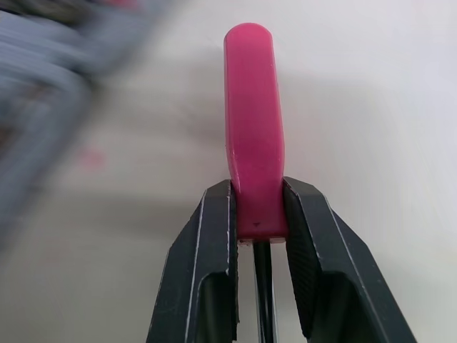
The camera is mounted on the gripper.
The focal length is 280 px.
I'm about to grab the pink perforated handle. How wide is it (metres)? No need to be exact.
0.02 metres

